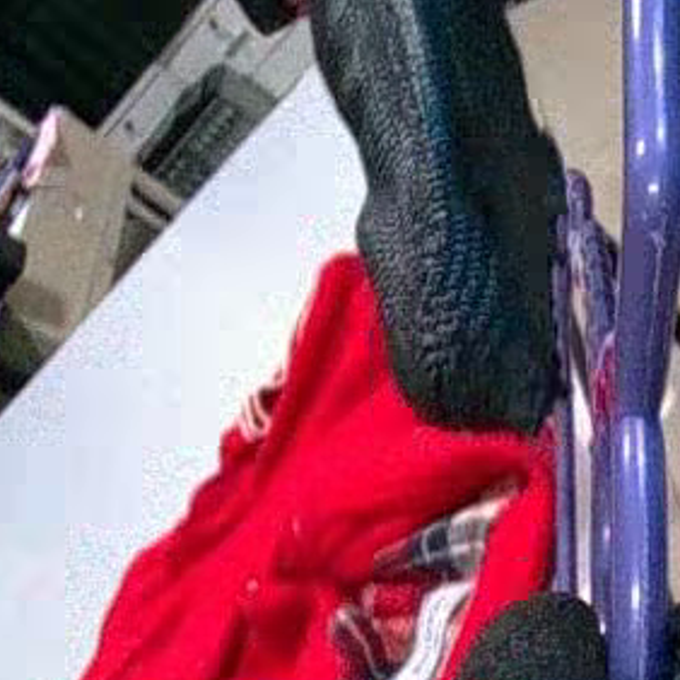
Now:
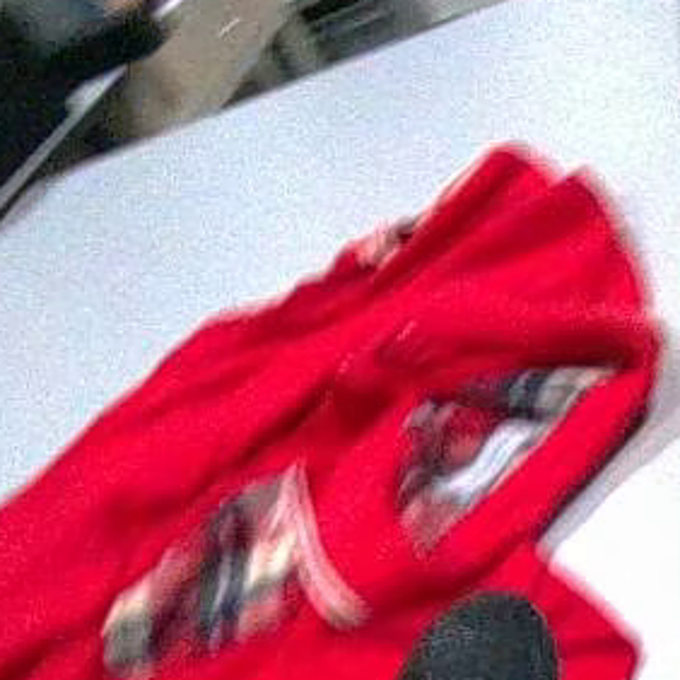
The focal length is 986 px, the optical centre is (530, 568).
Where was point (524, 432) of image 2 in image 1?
[451, 597]
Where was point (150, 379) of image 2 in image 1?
[99, 650]
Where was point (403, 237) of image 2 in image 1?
[274, 397]
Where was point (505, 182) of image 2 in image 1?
[347, 297]
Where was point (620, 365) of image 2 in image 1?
[517, 480]
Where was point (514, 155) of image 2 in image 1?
[344, 267]
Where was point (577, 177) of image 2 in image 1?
hidden
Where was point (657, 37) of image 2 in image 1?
hidden
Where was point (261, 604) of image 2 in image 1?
out of view
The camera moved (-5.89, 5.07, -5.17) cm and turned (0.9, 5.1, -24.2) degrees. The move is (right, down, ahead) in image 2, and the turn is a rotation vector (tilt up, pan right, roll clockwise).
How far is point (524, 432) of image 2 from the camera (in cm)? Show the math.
In image 1: (451, 597)
Lens distortion: small
Without the rotation = (451, 597) rotated by (-0.9, -5.1, 24.2) degrees = (356, 559)
Disparity in x = 356 - 524 = -168 px
Pixels from centre = 356 - 530 = -174 px
Depth = (focal length * move right - pixels from centre * move ahead) / disparity = (986 * (-5.89) - (-174) * (-5.17)) / (-168) = (-5807.54 - 899.58) / (-168) = -6707.12 / (-168) = 39.9 cm
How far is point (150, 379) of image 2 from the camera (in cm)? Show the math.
In image 1: (99, 650)
Lens distortion: small
Without the rotation = (99, 650) rotated by (-0.9, -5.1, 24.2) degrees = (-6, 458)
Disparity in x = -6 - 150 = -156 px
Pixels from centre = -6 - 530 = -536 px
Depth = (focal length * move right - pixels from centre * move ahead) / disparity = (986 * (-5.89) - (-536) * (-5.17)) / (-156) = (-5807.54 - 2771.12) / (-156) = -8578.66 / (-156) = 55.0 cm
